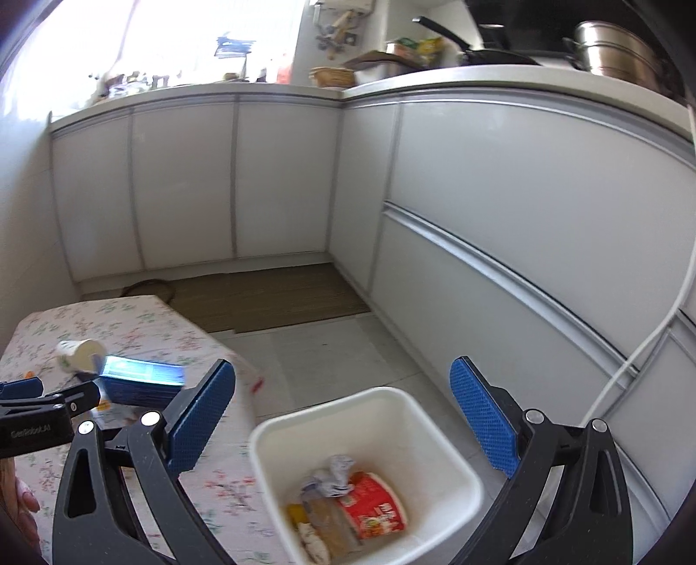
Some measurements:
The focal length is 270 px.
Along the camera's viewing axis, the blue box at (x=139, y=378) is 228 mm out.
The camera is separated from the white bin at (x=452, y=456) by 262 mm.
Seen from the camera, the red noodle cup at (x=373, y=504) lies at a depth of 339 mm.
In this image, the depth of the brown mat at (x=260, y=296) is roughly 969 mm.
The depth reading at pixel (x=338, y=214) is 1035 mm.
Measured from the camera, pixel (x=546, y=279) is 340 mm away.
